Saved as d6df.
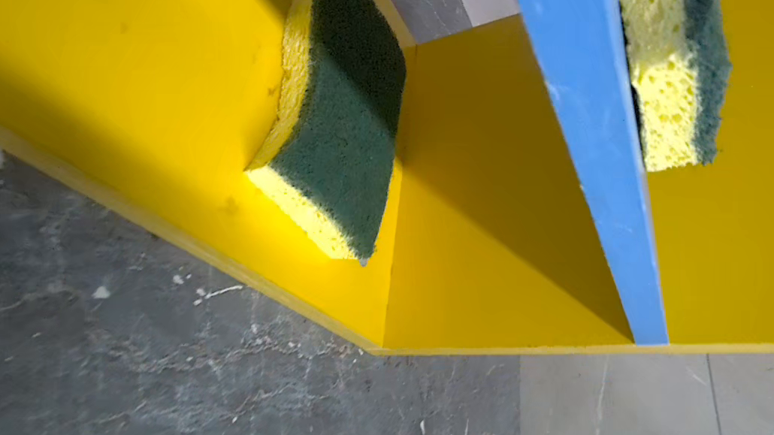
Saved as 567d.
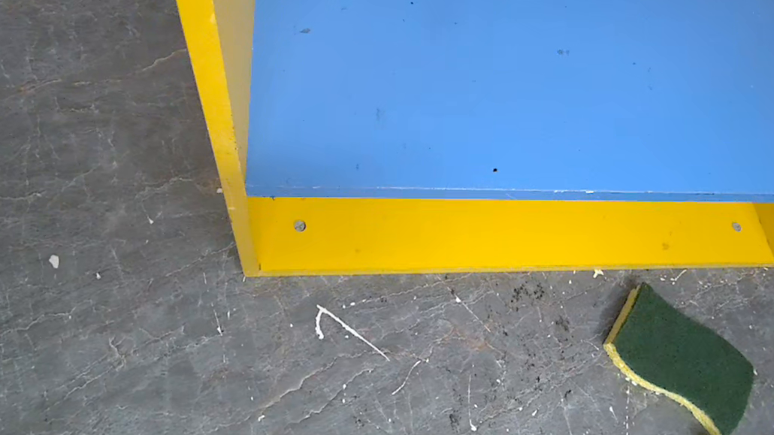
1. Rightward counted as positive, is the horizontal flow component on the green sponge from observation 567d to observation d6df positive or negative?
Negative
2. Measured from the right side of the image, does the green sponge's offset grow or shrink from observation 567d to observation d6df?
Grow
